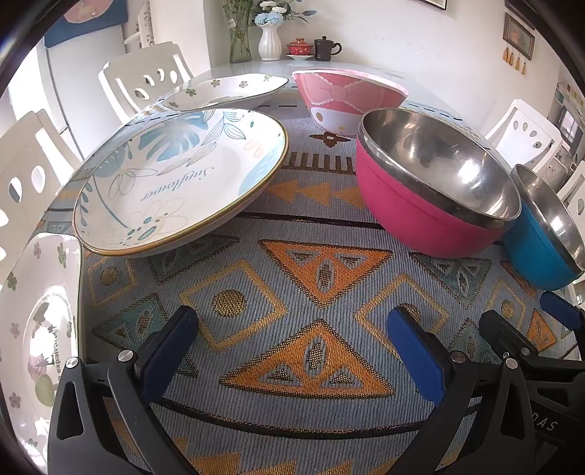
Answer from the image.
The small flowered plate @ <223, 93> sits 0.318 m from the camera.
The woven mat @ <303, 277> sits 0.126 m from the camera.
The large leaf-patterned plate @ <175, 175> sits 0.176 m from the camera.
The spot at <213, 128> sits 0.212 m from the camera.
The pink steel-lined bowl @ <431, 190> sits 0.079 m from the camera.
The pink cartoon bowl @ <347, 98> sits 0.172 m from the camera.
